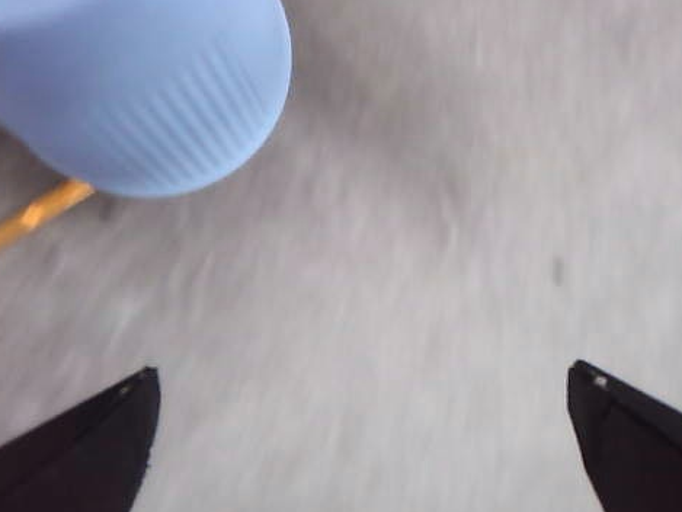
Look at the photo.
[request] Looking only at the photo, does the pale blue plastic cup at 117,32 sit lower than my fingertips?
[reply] No.
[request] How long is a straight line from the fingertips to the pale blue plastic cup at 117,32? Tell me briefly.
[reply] 7.8cm away.
